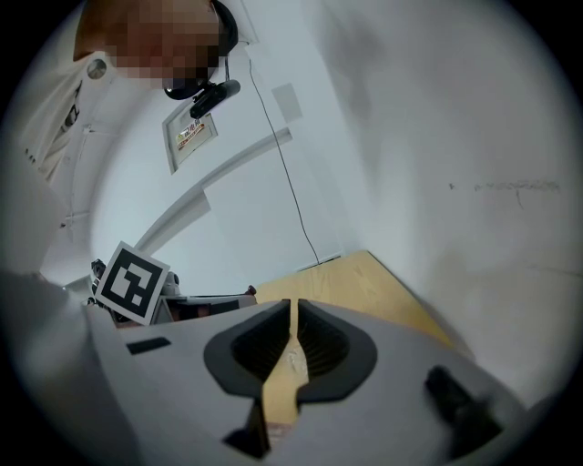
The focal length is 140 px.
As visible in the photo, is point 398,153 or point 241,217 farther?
point 241,217

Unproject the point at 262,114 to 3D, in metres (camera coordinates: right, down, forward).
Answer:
(-0.177, -0.702, 0.670)

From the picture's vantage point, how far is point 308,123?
0.610 metres

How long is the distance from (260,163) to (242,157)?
126mm

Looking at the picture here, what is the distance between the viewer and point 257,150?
754 mm

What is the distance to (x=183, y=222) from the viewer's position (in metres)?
1.015

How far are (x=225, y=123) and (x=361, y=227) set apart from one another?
1017mm

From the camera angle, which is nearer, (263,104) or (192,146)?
(263,104)

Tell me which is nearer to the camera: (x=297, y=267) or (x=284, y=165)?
(x=284, y=165)

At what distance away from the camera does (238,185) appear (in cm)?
80.4

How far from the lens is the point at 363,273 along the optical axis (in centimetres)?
47.3

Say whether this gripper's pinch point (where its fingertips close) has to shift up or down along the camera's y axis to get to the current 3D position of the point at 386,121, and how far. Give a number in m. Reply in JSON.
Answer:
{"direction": "up", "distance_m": 0.240}

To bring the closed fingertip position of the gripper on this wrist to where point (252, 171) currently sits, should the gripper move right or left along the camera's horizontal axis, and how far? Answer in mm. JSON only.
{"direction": "left", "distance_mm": 233}

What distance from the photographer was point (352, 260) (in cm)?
59.1

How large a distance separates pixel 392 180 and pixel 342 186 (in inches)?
14.96

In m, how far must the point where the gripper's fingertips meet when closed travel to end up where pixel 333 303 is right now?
0.365

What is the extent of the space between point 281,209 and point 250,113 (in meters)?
0.642

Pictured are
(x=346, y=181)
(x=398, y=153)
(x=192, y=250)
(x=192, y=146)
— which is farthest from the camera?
(x=192, y=250)

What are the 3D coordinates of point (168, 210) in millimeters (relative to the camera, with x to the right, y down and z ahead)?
(-1009, -165, 888)

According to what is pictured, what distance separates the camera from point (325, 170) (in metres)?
0.693

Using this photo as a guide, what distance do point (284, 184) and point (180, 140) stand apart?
94.4 centimetres

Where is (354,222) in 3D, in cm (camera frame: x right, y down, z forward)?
(31.6, -4.3, 66.1)

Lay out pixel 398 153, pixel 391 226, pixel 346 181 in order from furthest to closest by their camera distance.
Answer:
1. pixel 346 181
2. pixel 391 226
3. pixel 398 153

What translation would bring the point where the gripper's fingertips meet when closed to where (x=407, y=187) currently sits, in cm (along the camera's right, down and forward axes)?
(22.1, -13.3, 9.9)

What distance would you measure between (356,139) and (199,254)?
51.20 inches

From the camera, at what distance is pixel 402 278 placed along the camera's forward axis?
1.117ft

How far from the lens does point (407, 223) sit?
9.68 inches
